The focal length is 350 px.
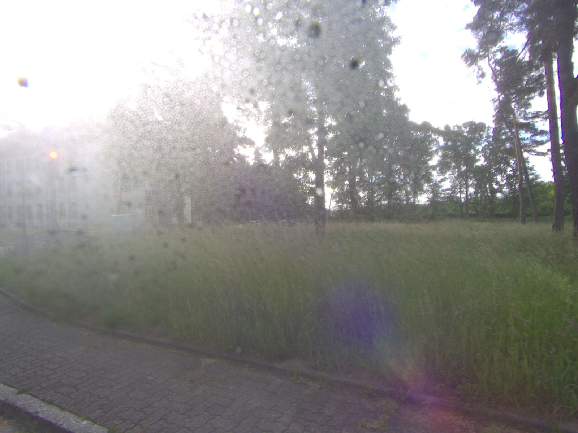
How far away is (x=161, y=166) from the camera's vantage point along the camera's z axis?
1712 centimetres

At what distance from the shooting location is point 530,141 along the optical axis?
4555 cm

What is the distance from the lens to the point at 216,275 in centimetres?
470

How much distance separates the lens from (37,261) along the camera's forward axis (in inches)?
306

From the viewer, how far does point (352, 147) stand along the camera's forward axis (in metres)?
18.9

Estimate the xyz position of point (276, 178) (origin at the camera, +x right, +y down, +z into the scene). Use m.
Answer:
(-0.77, -2.21, 21.50)

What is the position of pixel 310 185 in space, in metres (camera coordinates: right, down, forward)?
(1.32, -1.82, 21.42)

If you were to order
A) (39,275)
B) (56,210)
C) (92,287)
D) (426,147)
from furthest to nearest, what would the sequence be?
(56,210) > (426,147) > (39,275) > (92,287)

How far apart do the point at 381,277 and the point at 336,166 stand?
16786mm

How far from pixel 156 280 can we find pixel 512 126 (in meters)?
7.10

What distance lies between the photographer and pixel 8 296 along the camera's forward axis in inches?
269

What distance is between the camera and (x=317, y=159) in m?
21.9

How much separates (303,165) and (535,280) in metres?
16.6

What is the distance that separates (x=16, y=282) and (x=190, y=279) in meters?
4.53

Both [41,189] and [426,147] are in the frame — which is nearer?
[426,147]

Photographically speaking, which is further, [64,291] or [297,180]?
[297,180]

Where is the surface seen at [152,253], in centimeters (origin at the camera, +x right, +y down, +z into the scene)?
(-201, 53, 525)

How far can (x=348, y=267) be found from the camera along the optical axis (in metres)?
3.83

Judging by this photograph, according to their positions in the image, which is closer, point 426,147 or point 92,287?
point 92,287

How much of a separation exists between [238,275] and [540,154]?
50502mm

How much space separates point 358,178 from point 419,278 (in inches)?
1873

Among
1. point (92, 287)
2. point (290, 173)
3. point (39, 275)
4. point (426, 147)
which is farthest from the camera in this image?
point (426, 147)

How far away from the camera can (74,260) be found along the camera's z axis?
6.89 meters
